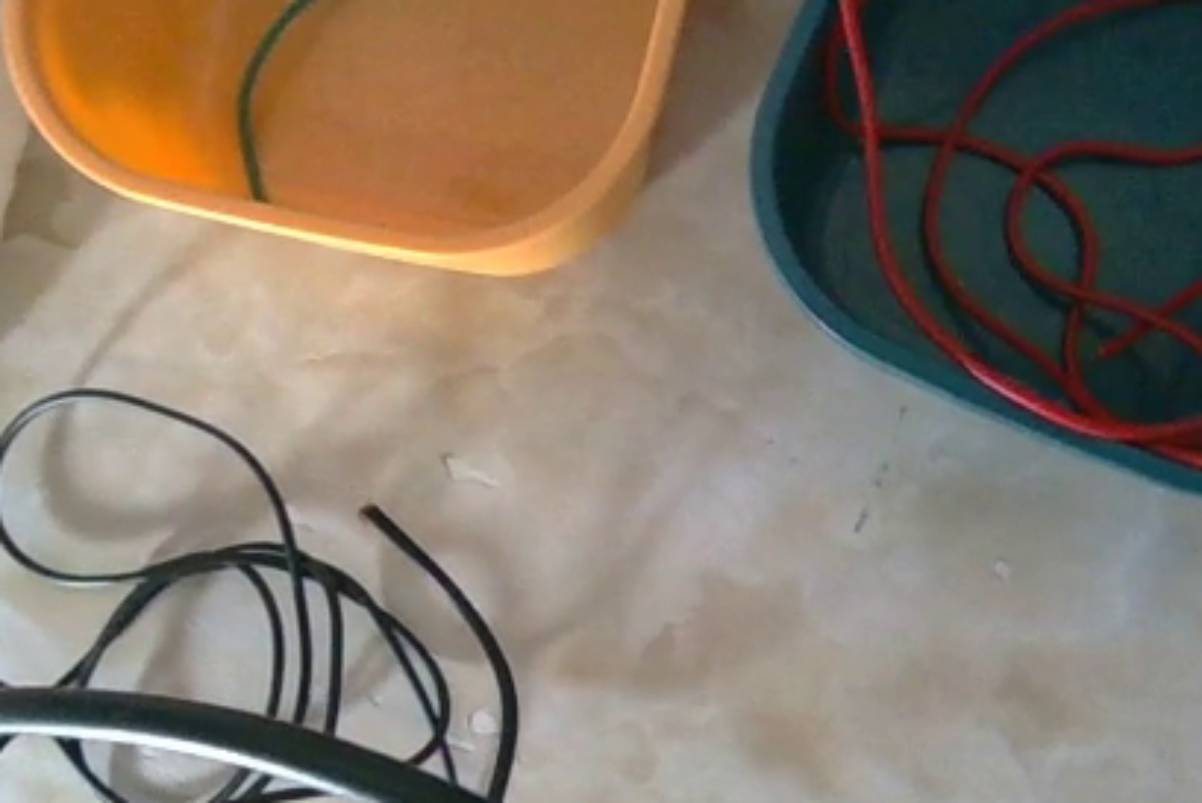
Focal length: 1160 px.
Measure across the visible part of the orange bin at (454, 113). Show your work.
Real size ≈ 16.0 cm
Opposite edges: (7, 42), (674, 42)
Apparent size = 674 - 7 = 667 px
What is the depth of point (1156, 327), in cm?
31.2
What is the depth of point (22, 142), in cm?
32.5
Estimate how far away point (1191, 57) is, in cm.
31.6
